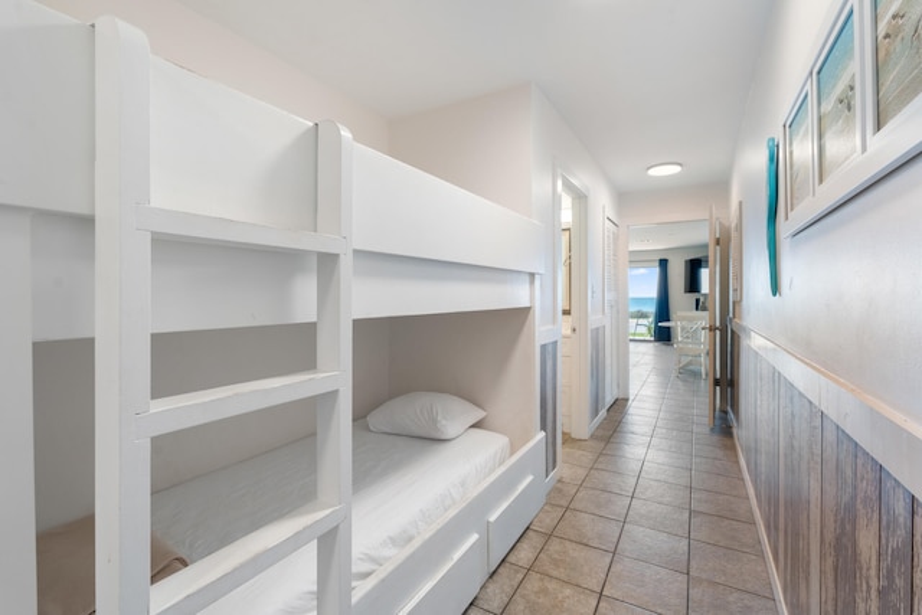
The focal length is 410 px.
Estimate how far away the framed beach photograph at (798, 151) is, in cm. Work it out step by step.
Edges: (801, 94), (804, 201)
Real size ≈ 33.5 cm
Apparent size = √((804 - 801)² + (201 - 94)²) = 107 px
Distance = focal length × real size / apparent size = 410 × 33.5 / 107 = 128.4 cm
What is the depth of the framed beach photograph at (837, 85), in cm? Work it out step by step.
Edges: (851, 8), (819, 183)
Real size ≈ 40.6 cm
Apparent size = √((851 - 819)² + (183 - 8)²) = 178 px
Distance = focal length × real size / apparent size = 410 × 40.6 / 178 = 93.5 cm
